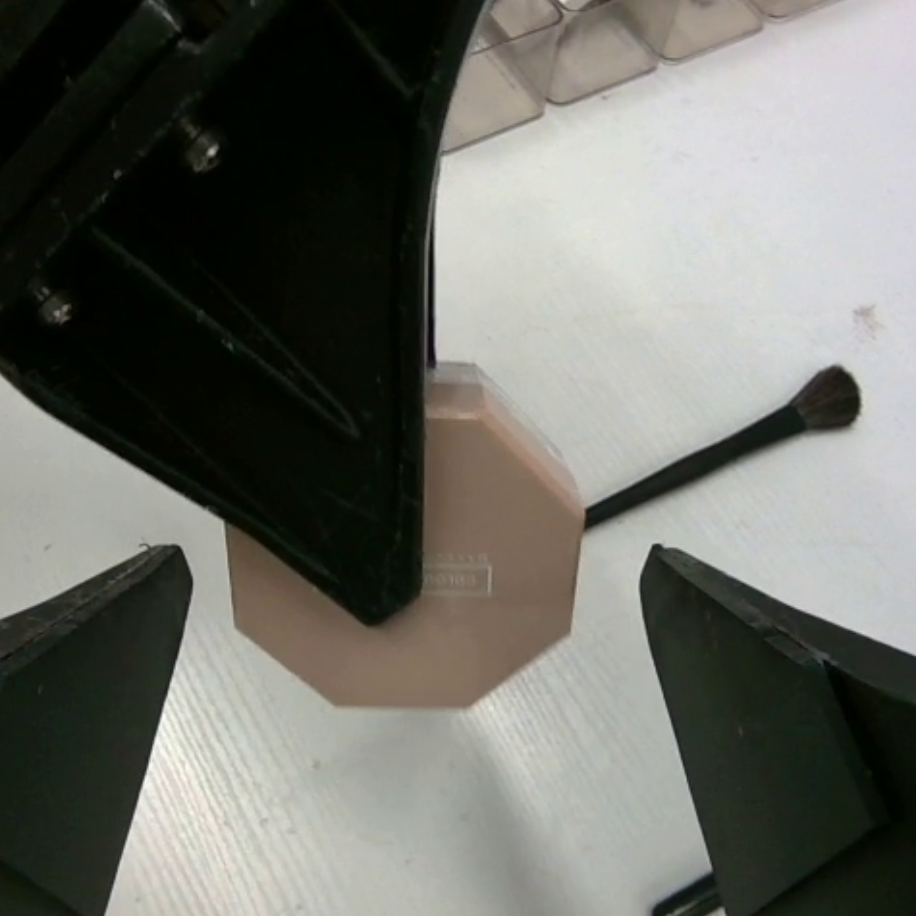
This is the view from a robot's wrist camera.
Suppose the black brush handle at pixel (783, 425) gets nudged to the left in the picture; would it end up more centred?
yes
Relative to the black brush handle at pixel (783, 425), is a leftward gripper move in the camera view a move toward or away from it?
away from
